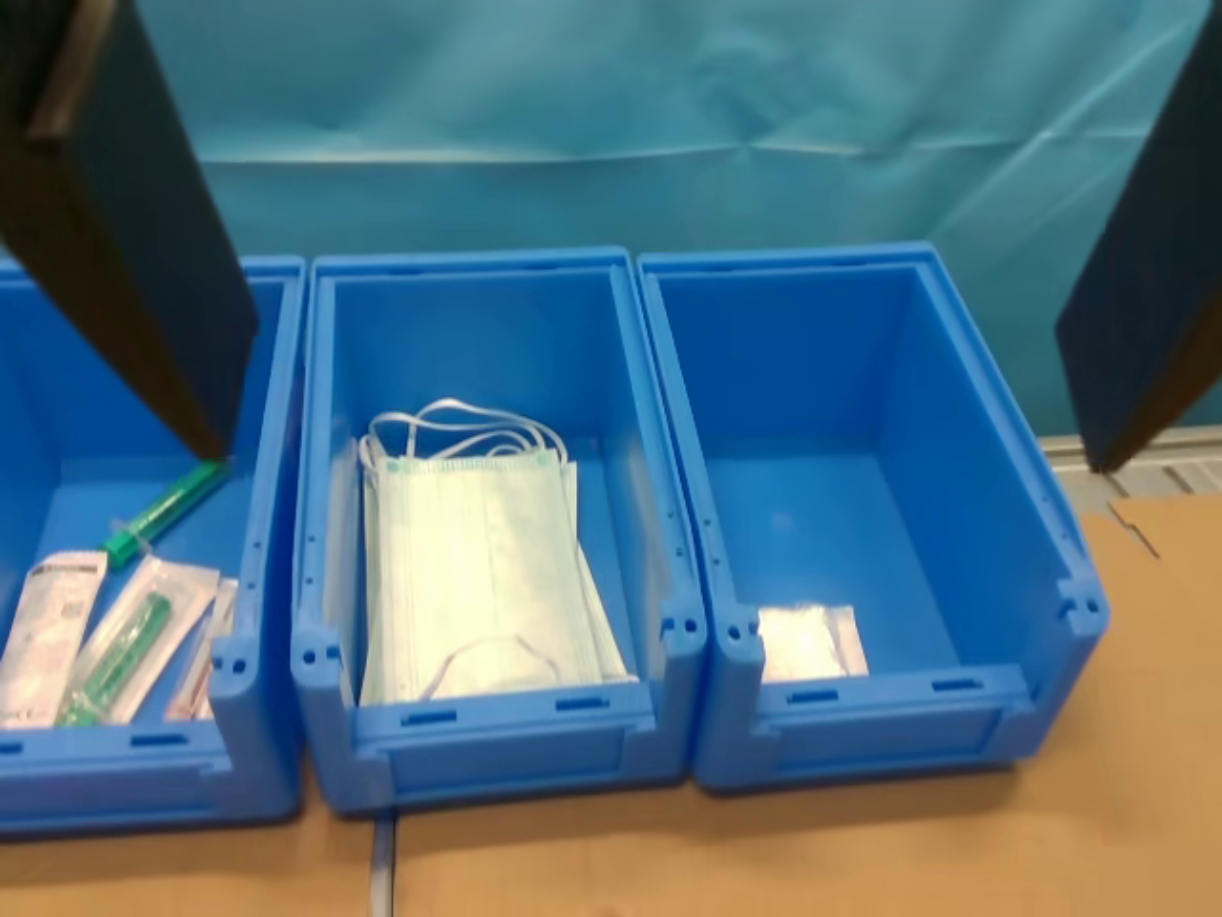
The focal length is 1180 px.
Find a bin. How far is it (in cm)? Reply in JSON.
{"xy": [863, 467], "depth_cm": 65.1}
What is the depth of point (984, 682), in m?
0.48
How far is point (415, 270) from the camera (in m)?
0.56
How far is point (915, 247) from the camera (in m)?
0.59
